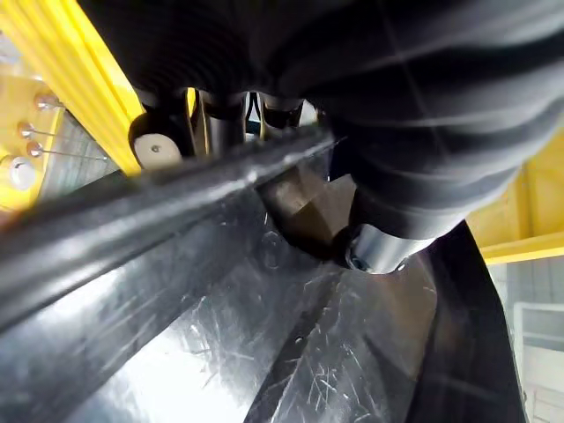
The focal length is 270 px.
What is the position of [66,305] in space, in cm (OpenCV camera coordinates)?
(-8.3, 3.2, 10.1)

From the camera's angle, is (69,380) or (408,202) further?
(69,380)

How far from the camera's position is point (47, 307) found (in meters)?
0.09

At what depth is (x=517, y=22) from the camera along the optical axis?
48mm

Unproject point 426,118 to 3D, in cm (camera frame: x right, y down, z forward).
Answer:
(3.2, -2.3, 6.0)

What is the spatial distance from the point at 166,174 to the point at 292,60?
4.4 centimetres

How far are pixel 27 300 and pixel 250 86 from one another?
0.08 meters

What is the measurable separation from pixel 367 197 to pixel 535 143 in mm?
42

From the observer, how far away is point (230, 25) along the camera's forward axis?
2.70 inches

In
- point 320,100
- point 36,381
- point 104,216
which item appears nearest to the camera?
point 104,216

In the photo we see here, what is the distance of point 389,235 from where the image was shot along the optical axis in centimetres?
8.6

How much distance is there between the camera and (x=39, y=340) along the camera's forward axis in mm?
93

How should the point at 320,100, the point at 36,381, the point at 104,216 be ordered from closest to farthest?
the point at 104,216 → the point at 320,100 → the point at 36,381

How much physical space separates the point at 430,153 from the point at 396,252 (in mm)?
40

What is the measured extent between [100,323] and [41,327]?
0.02 m

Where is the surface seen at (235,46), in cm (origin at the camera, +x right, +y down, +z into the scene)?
(-1.5, -5.0, 7.6)

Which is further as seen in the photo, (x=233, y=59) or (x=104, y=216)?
(x=233, y=59)

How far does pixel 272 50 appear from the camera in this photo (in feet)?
0.23

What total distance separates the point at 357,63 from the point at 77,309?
0.412ft

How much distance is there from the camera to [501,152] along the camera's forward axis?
6.5 cm

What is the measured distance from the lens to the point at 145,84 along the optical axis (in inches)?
3.78

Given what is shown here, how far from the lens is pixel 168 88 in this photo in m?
0.10
